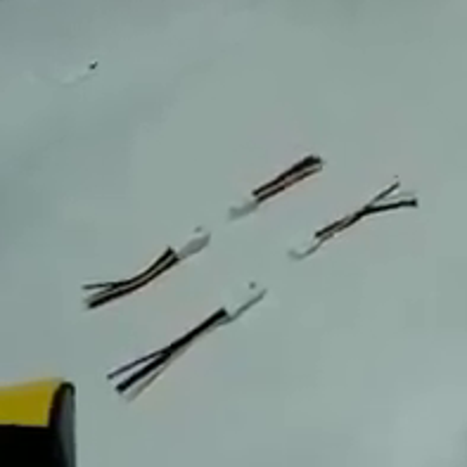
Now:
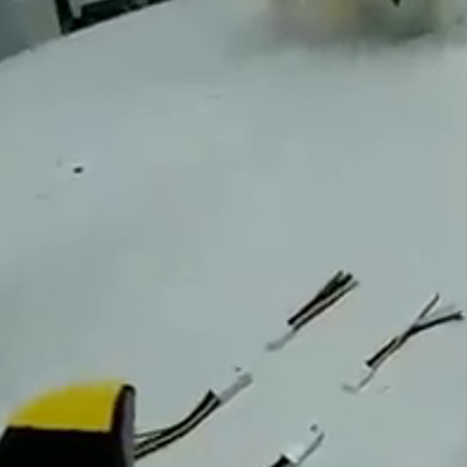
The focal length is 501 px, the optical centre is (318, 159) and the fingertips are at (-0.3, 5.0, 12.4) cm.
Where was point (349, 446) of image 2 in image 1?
[289, 306]
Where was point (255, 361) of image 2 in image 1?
[215, 225]
